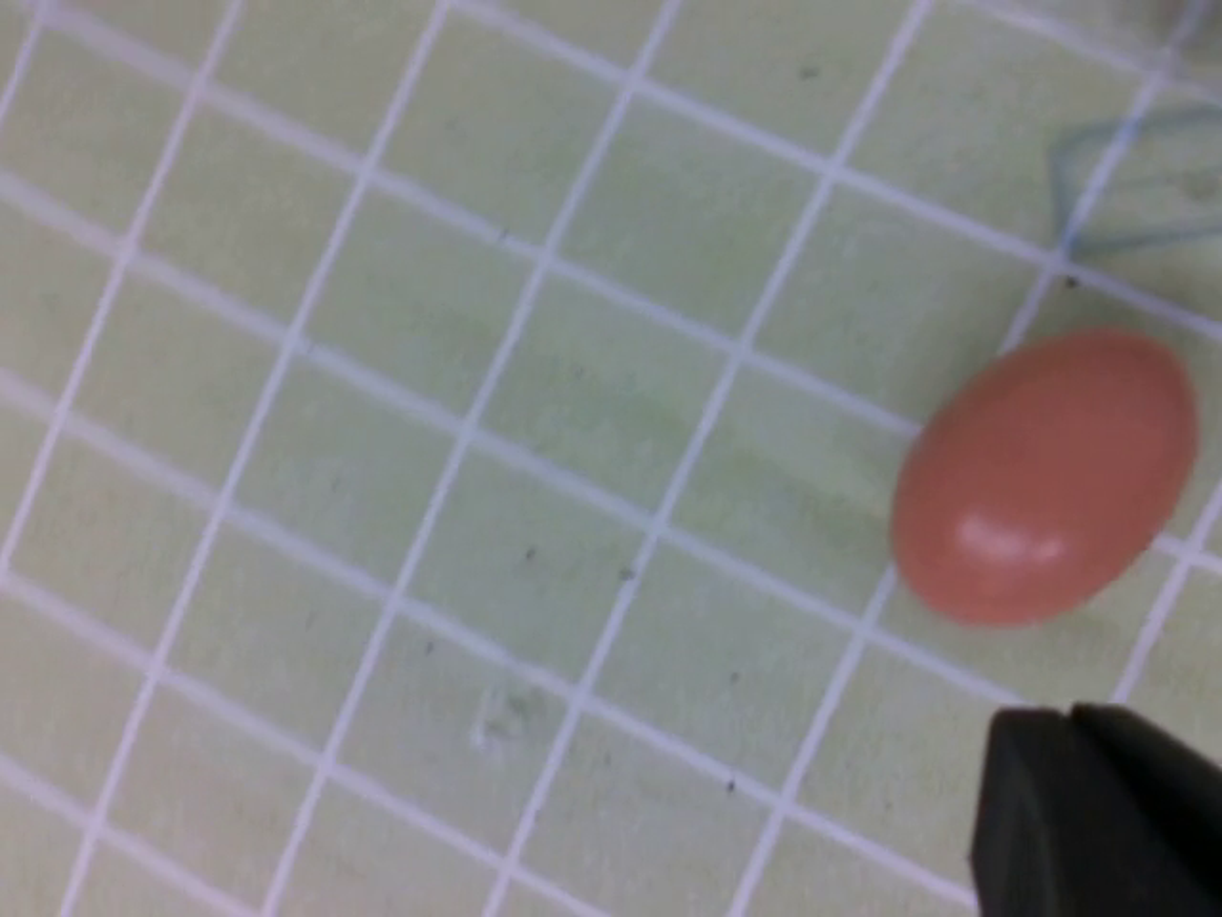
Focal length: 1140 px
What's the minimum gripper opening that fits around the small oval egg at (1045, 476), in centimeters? 4.3
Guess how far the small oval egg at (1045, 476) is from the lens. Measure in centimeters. 20.3
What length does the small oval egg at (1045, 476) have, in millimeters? 62
